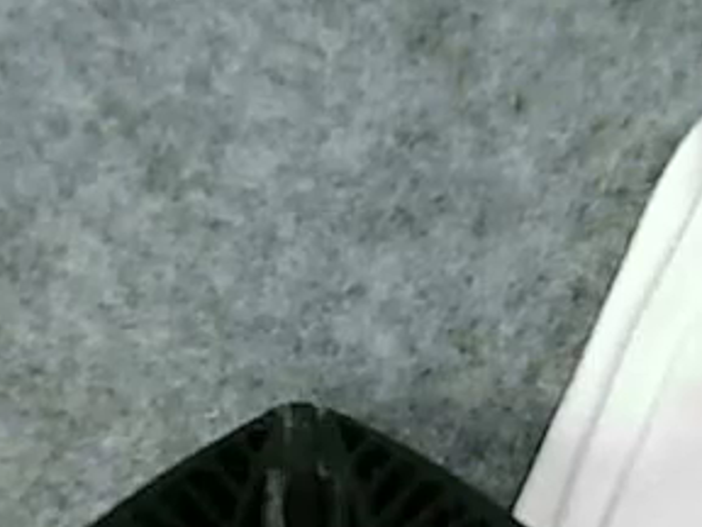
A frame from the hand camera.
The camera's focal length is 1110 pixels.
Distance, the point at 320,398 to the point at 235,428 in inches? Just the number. 0.4
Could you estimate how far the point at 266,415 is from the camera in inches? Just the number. 4.8
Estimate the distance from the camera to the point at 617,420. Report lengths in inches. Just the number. 4.8
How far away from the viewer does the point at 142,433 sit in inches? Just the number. 4.9
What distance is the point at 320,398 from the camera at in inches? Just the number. 4.9
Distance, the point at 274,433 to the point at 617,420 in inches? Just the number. 1.5
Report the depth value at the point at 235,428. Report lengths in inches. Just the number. 4.9
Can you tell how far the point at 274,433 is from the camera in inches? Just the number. 4.7
